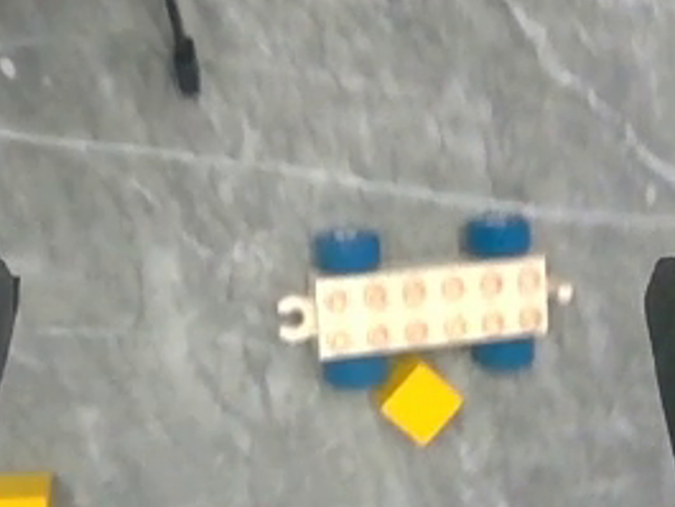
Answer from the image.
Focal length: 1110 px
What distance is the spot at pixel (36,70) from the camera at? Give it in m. 0.43 m.
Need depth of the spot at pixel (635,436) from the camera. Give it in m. 0.51 m.
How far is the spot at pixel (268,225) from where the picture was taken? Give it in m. 0.46 m.
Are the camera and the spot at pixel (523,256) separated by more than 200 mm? Yes.
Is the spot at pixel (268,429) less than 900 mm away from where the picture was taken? Yes.
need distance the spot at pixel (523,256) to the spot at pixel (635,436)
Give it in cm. 11 cm.
